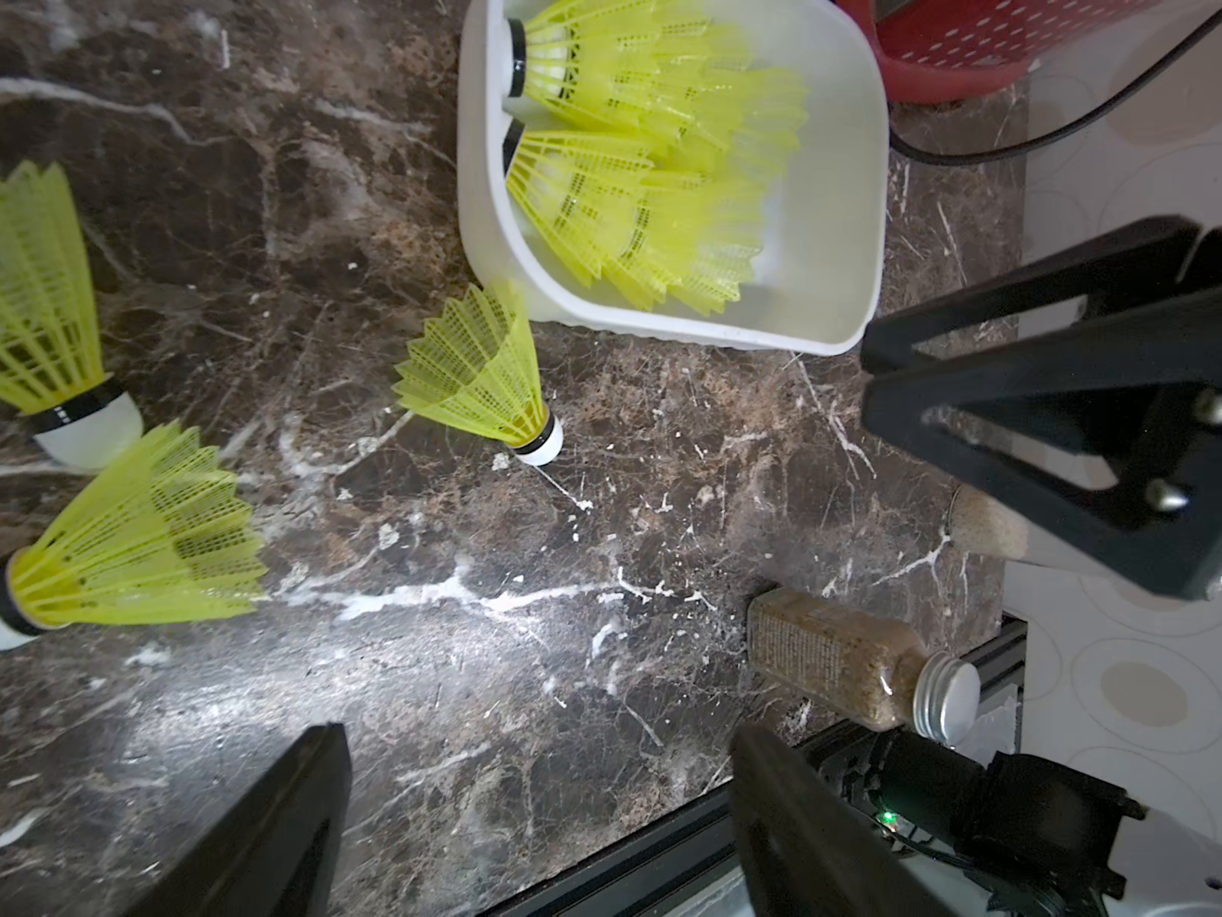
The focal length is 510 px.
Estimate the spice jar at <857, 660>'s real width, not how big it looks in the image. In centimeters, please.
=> I'd say 5.7 cm.
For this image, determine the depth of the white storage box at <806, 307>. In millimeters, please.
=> 323 mm, roughly.
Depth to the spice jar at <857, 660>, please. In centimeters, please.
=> Roughly 28.9 cm from the viewpoint.
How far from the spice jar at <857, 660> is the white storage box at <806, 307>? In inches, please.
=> Roughly 7.8 in.
